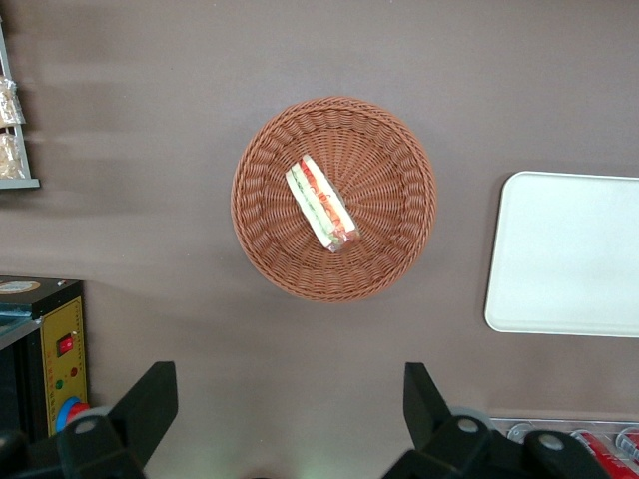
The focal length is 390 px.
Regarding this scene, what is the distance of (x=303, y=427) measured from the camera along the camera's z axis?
0.683 m

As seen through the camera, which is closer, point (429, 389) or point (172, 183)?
point (429, 389)

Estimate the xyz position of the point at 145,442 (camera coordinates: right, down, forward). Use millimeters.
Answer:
(-56, 62, 121)

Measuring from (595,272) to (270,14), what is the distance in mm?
655

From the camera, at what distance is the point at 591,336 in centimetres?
65.9

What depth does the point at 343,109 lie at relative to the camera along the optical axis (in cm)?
52.9

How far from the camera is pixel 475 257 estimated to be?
2.066ft

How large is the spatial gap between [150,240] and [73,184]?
144 millimetres

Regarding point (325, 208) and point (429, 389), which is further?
point (325, 208)

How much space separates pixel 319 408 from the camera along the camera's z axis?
2.219 feet

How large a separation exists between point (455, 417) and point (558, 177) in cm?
61.8

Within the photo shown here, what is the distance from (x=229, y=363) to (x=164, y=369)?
1.814 ft

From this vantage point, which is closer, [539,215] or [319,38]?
[319,38]

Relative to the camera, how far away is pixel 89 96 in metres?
0.574

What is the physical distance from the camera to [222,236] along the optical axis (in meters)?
0.616

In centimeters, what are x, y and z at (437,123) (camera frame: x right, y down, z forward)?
(17.6, -18.5, 58.9)

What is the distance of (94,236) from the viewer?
613mm

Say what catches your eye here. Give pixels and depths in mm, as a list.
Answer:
- cream rectangular tray [569,254]: 629 mm
- sandwich [320,203]: 516 mm
- round reddish-brown wicker basket [270,239]: 602 mm
